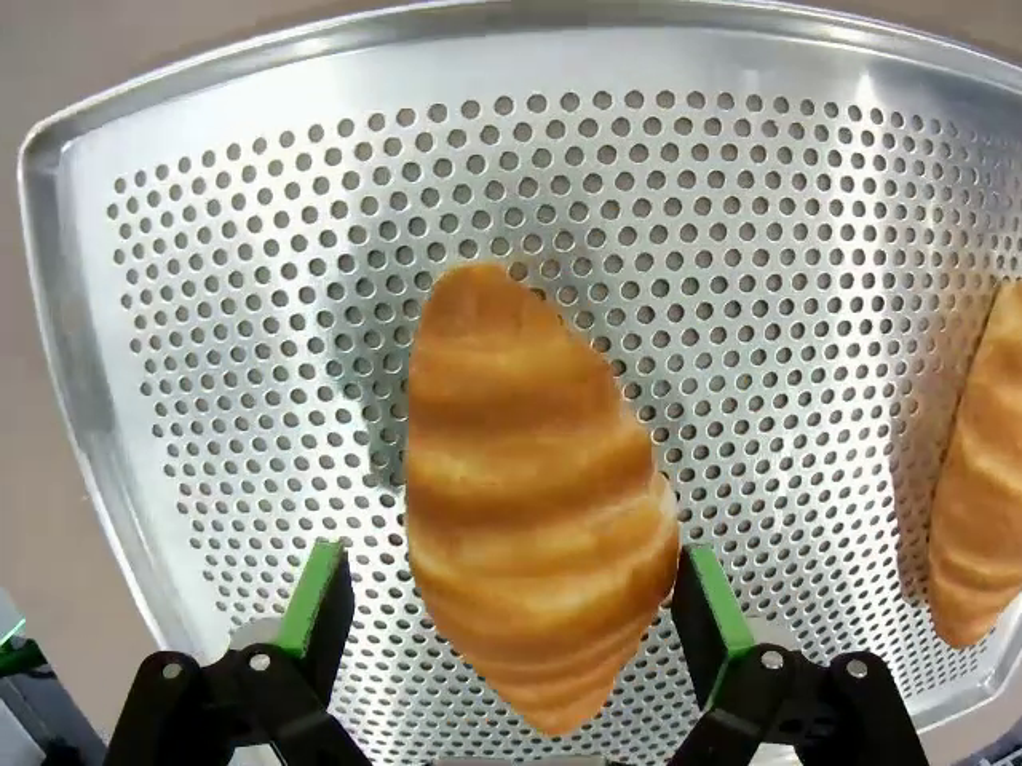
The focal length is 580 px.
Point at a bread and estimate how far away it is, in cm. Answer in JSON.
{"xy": [545, 525], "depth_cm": 11.8}
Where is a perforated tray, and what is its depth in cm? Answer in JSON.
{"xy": [764, 198], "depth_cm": 13.8}
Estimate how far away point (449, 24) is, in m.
0.121
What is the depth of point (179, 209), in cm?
13.7
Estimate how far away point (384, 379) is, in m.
0.154
